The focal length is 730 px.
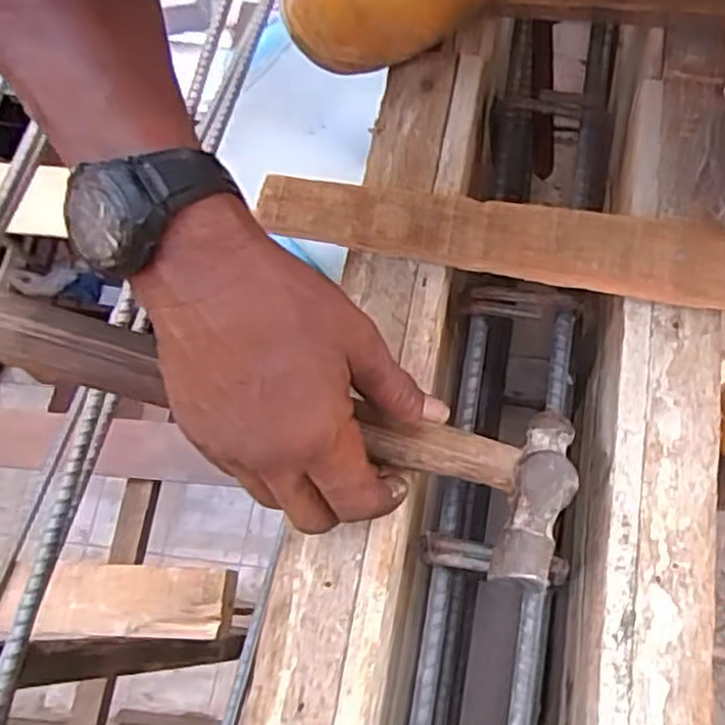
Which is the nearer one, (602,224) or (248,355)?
(248,355)

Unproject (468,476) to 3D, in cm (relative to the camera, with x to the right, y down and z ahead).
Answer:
(5.8, 6.0, 37.5)

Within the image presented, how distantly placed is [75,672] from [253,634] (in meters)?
0.671

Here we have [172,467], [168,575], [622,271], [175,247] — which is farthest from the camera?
[172,467]

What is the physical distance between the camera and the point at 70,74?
0.994 ft

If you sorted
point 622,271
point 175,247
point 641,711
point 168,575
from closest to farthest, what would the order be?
point 175,247 < point 641,711 < point 622,271 < point 168,575

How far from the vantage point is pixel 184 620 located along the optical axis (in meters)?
0.769

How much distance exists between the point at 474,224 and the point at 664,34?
0.192 meters

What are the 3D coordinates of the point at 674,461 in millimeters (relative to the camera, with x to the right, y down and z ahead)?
(172, 54, 369)

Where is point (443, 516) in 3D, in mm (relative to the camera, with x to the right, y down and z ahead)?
(50, 91, 420)

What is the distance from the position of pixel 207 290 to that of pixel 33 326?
10.0cm

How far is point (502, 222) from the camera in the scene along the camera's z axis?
411mm

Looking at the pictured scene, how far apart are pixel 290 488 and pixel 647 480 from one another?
189mm

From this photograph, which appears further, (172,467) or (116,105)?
(172,467)

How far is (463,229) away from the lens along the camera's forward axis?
41.3 cm

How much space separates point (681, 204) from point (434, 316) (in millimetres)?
166

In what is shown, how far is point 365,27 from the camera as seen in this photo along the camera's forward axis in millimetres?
445

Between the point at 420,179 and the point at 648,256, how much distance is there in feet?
0.480

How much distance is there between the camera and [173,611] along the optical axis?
771 mm

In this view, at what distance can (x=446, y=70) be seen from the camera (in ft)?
1.556

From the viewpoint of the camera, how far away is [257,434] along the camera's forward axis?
0.311 meters

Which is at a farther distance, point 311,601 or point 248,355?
point 311,601

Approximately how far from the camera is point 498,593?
2.069ft
